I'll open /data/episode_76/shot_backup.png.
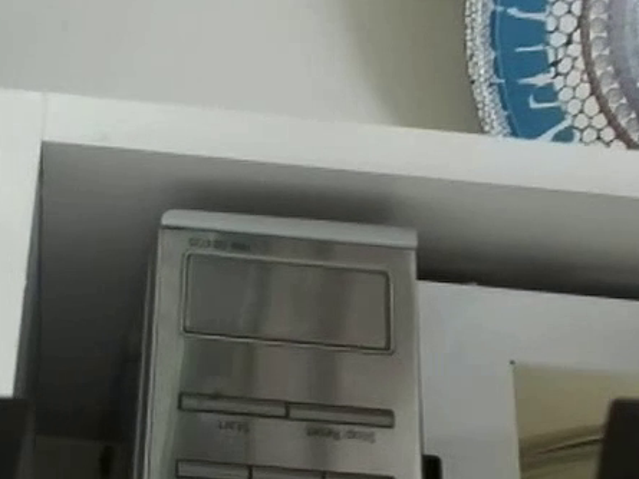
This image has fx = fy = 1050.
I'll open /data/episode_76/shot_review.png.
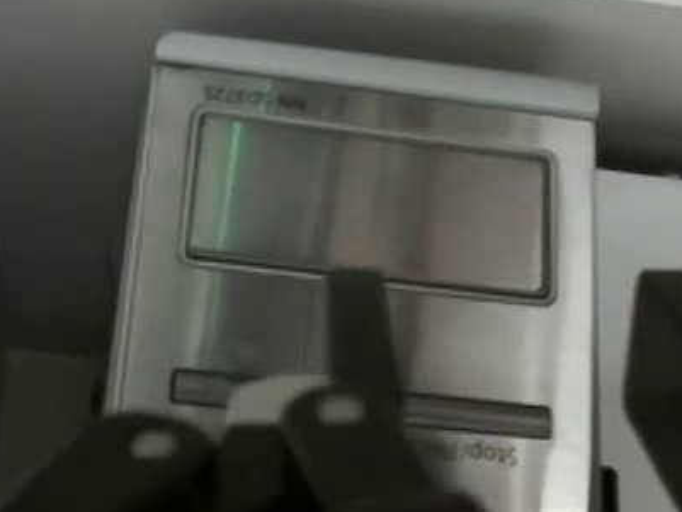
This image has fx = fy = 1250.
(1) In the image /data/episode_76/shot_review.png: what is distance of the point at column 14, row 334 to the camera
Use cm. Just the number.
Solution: 53.6
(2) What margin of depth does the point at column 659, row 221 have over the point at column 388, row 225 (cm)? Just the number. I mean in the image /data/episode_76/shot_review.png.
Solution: 4.8
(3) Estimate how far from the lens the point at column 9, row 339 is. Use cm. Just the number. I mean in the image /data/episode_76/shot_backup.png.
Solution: 31.1
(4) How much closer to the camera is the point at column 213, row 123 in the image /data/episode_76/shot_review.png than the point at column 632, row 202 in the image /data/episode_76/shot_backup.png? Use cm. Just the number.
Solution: 15.9
